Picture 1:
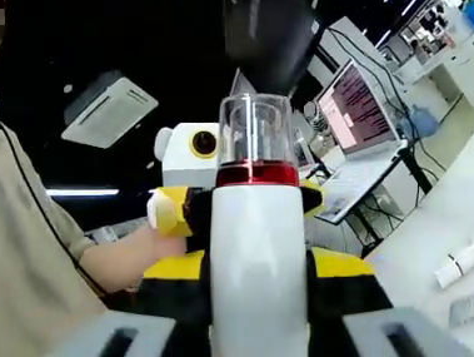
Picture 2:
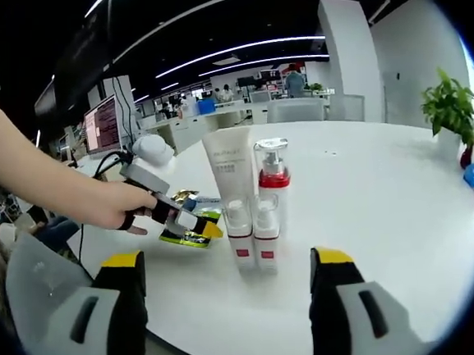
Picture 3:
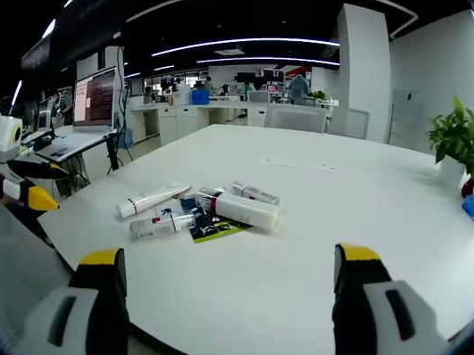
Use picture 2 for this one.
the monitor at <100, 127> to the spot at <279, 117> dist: 1.127 metres
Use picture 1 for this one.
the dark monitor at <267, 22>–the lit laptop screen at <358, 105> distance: 0.311 metres
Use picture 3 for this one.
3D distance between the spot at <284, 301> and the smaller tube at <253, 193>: 0.236 metres
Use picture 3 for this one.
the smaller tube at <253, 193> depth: 0.396 metres
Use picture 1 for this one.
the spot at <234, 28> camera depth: 0.748 metres
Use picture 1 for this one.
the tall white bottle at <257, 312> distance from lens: 0.088 metres
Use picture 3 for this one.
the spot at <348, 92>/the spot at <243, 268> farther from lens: the spot at <348, 92>
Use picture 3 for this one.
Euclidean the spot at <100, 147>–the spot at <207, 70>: 4.297 metres
